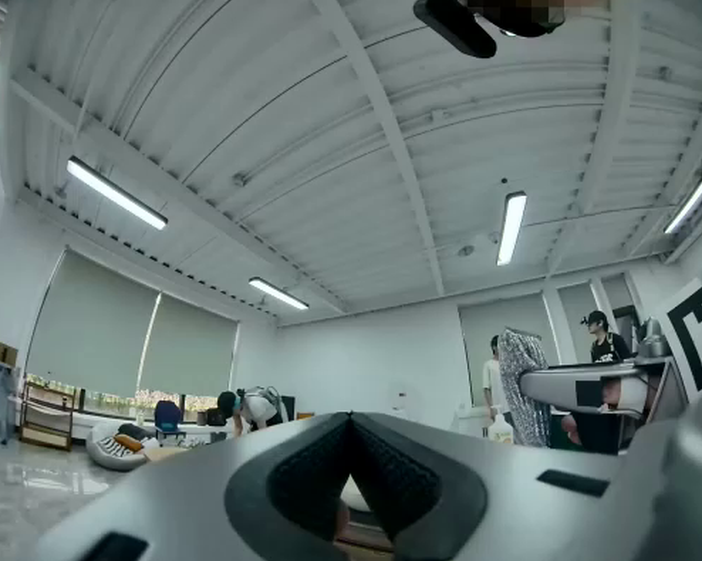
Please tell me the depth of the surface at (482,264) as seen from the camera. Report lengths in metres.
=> 3.02 m
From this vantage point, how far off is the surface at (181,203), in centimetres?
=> 171 cm
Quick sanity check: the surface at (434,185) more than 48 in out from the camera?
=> yep
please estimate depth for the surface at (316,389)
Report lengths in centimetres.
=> 385 cm
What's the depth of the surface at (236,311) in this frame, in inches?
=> 161 in
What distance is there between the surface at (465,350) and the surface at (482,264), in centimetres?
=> 139 cm
